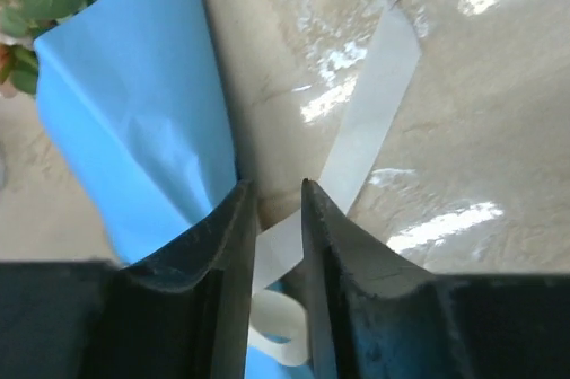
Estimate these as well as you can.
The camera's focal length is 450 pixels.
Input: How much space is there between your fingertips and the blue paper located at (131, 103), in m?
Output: 0.115 m
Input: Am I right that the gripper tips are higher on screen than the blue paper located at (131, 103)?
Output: no
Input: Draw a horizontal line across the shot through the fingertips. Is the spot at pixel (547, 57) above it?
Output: yes
